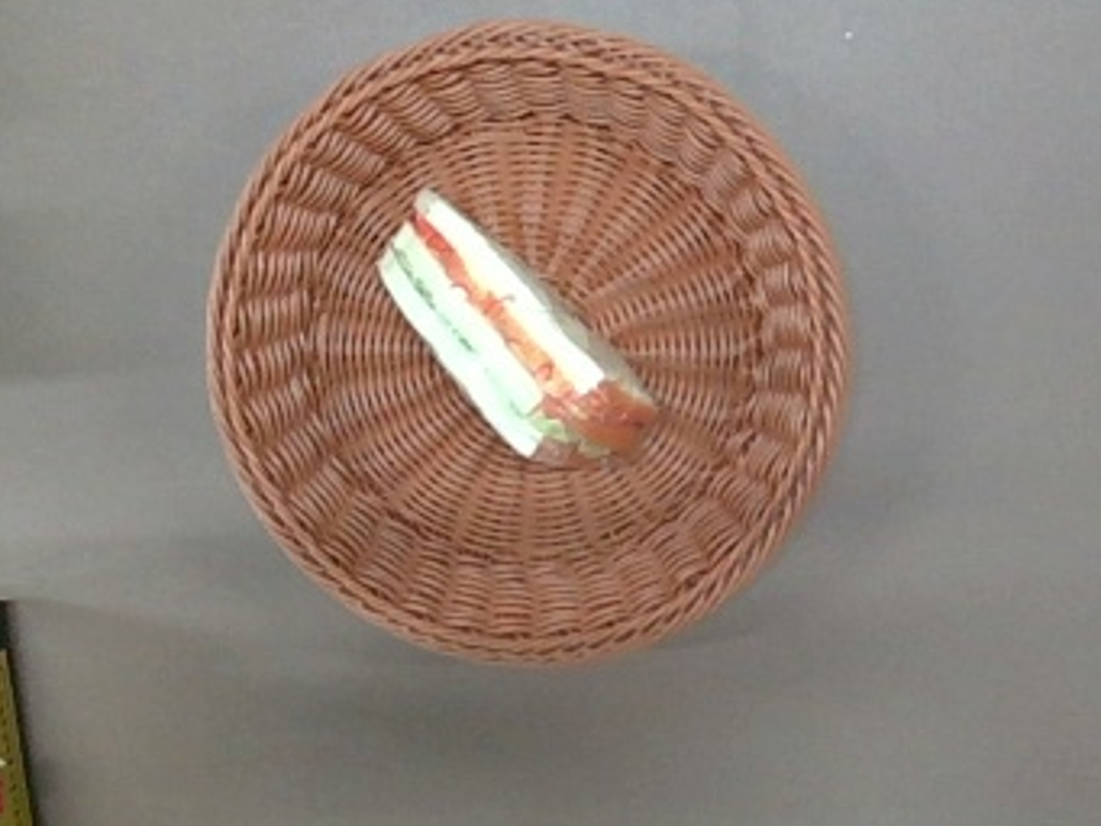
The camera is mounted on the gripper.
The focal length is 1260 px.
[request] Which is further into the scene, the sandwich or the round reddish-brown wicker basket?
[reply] The round reddish-brown wicker basket.
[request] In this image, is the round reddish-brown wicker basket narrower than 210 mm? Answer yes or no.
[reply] No.
